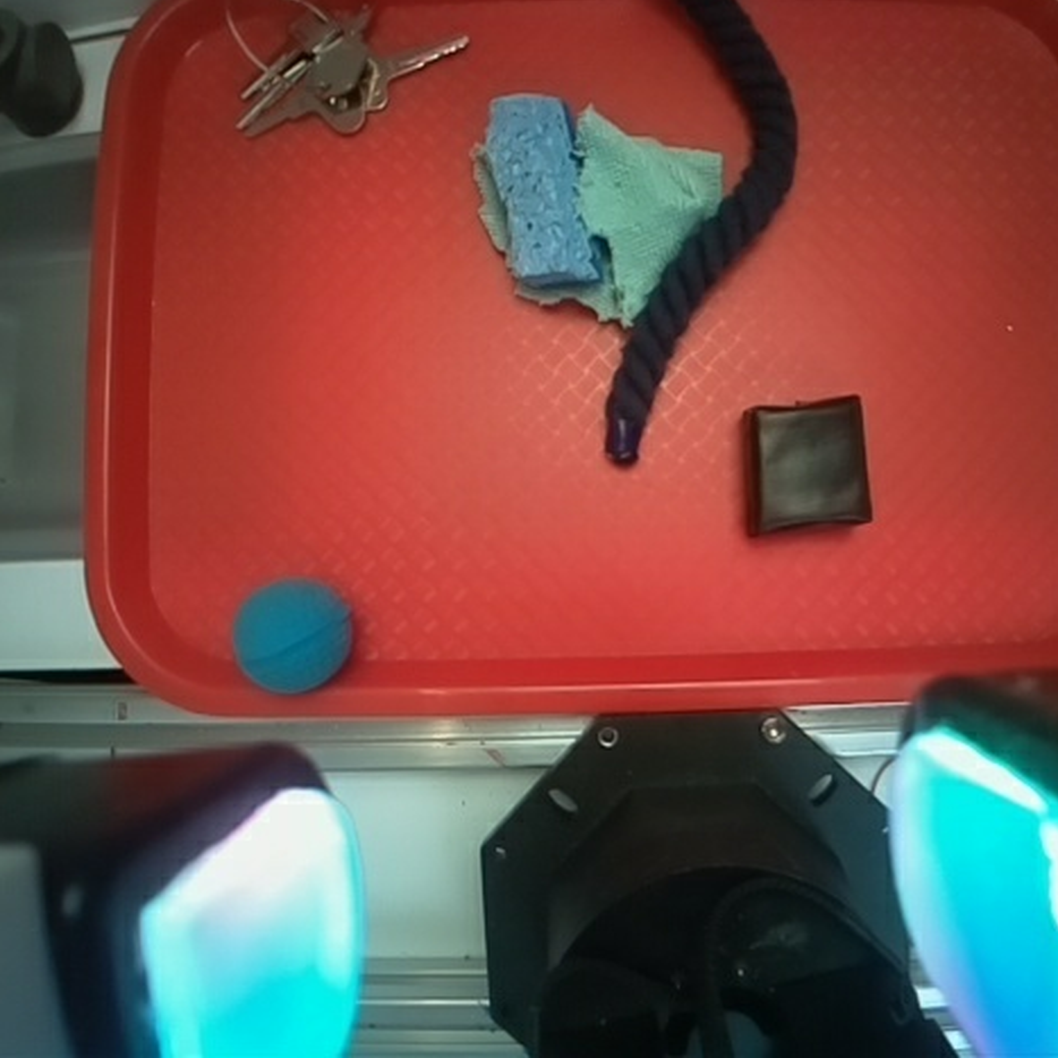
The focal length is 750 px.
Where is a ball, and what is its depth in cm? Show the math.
Pixel: (295, 633)
Edges: (234, 636), (352, 636)
Size in the image = 352 − 234 = 118 px
Actual size ≈ 3.7 cm
Depth = focal length × actual size ÷ size in the image = 750 × 3.7 ÷ 118 = 23.5 cm
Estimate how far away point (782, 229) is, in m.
0.285
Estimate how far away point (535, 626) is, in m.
0.277
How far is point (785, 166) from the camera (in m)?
0.277
